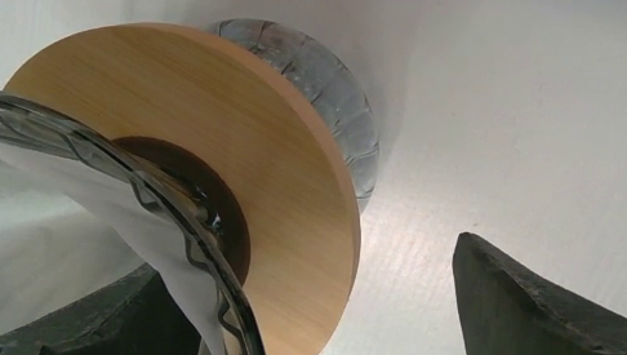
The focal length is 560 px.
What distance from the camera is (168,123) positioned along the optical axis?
0.155 m

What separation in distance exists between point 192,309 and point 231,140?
0.062 metres

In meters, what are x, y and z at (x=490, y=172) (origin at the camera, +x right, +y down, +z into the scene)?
(0.078, -0.002, 0.242)

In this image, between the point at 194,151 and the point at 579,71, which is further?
the point at 579,71

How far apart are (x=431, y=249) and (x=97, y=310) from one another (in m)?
0.193

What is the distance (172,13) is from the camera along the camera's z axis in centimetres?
25.8

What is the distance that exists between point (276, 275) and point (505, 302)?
0.076 m

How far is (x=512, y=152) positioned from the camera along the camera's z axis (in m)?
0.237

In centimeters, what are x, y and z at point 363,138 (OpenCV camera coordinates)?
(2.2, -1.7, 24.3)

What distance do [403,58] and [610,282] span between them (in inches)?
5.39

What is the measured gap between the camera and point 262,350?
0.104 m

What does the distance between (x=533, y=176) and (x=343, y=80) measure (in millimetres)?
92

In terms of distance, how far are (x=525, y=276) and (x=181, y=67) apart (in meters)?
0.100

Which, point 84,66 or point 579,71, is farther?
point 579,71

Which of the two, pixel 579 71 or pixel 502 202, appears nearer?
pixel 579 71

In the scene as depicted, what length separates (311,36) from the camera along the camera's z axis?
9.58 inches

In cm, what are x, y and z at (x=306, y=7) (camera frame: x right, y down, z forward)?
(-0.3, -7.3, 24.0)

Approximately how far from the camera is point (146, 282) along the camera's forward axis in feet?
0.344

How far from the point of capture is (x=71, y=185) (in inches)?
3.90

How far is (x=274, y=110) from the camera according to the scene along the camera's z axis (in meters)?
0.146

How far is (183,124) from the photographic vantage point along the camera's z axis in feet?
0.507

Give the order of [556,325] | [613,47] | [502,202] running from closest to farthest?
1. [556,325]
2. [613,47]
3. [502,202]

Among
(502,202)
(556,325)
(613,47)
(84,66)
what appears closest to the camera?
(556,325)
